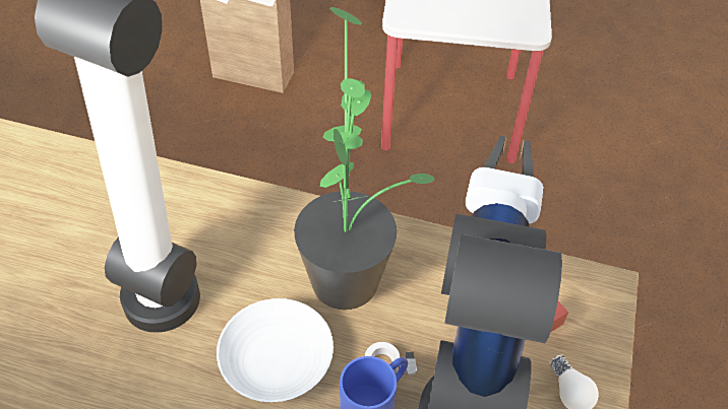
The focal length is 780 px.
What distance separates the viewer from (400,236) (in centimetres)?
129.0

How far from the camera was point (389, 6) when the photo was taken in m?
2.054

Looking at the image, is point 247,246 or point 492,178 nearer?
point 492,178

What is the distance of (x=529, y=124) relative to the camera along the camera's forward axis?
2440mm

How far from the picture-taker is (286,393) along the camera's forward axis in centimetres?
109.6

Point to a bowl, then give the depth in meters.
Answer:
[275, 350], 1.149 meters

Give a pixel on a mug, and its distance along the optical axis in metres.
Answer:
[369,390], 1.113 metres

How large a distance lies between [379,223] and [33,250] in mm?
563

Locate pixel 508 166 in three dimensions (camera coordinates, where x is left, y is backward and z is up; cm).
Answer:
(-43.3, -232.3, 11.2)

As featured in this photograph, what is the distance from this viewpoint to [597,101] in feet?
8.243

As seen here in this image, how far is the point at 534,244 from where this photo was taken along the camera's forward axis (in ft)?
3.197

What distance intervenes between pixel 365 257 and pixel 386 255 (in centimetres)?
3.0

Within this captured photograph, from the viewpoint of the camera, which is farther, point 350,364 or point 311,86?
point 311,86

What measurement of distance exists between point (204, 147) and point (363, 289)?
1.318m

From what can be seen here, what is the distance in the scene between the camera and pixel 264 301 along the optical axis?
1162mm

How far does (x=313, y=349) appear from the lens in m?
1.145

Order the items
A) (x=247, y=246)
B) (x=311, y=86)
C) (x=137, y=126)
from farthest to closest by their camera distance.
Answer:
(x=311, y=86) → (x=247, y=246) → (x=137, y=126)

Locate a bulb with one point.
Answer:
[573, 386]

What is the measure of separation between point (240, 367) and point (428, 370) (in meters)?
0.271

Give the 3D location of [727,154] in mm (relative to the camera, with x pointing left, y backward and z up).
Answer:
(-1120, -2377, 153)
